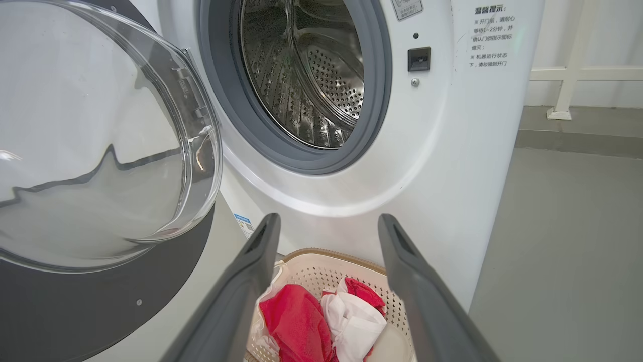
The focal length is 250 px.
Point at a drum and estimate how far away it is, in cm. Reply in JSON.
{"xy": [302, 76], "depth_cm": 71.3}
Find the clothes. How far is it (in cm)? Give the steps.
Location: (302, 311)
Edge pixels: (273, 338), (323, 318)
Size in pixels = √((323 − 273)² + (338 − 318)²) = 54 px
True size ≈ 9.4 cm
Depth = focal length × true size / size in pixels = 250 × 9.4 / 54 = 43.5 cm
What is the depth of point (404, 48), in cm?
26.5
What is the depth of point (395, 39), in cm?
26.5
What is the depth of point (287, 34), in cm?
64.9
